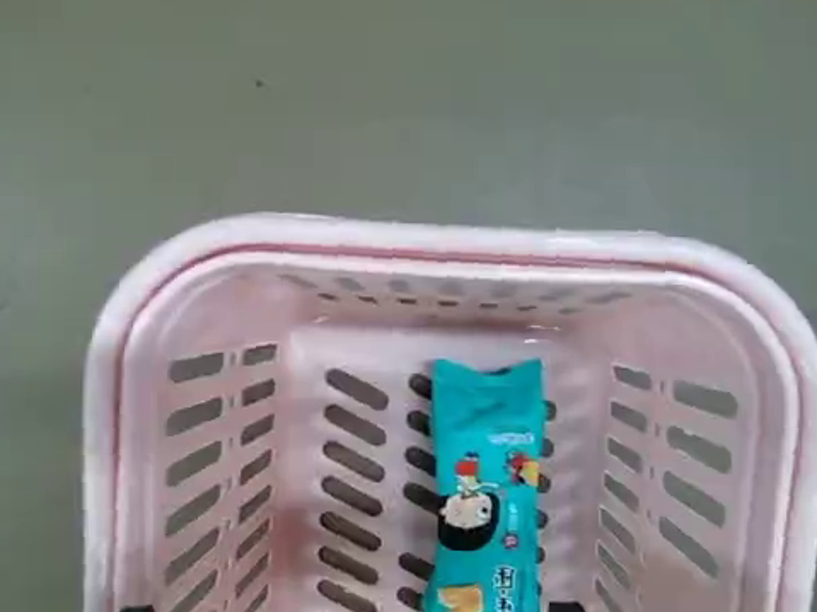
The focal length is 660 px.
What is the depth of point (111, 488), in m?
0.184
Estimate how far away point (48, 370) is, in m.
0.338
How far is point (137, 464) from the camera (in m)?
0.189
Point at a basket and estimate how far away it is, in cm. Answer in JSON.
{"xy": [261, 496], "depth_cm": 30.3}
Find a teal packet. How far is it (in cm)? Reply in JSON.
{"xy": [488, 415], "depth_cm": 29.5}
